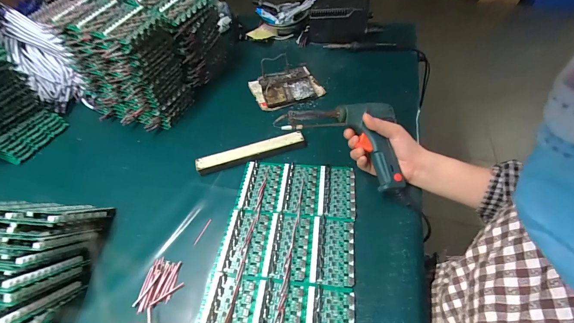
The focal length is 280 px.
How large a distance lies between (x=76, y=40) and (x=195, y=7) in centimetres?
22.5

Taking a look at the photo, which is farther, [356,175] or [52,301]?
[356,175]

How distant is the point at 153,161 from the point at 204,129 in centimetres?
11.7

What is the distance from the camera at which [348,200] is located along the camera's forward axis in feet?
1.464

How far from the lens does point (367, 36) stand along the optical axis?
0.711 m

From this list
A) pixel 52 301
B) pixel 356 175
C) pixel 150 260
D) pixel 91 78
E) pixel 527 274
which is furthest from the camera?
pixel 91 78

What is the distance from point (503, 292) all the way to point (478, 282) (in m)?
0.023

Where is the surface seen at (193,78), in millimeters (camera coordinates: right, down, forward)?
(-225, -200, 676)

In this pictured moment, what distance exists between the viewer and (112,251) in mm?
413

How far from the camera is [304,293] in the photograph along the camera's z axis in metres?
0.355

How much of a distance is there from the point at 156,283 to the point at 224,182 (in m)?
0.183

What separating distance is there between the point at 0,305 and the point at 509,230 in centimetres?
52.0

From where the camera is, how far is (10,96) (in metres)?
0.530

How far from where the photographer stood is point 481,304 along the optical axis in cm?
25.0

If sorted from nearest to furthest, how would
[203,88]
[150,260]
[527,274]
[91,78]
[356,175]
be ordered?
[527,274], [150,260], [356,175], [91,78], [203,88]

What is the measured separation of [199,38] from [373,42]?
0.417 m

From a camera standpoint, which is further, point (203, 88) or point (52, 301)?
point (203, 88)

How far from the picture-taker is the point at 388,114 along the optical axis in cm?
44.9

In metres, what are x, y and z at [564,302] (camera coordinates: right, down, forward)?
(0.196, 0.100, 0.204)

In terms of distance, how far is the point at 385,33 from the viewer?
0.710 m

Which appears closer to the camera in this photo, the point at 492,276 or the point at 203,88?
the point at 492,276

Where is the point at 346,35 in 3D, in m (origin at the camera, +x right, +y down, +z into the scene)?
(0.157, -0.336, 0.762)

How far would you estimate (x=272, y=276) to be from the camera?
0.371 meters
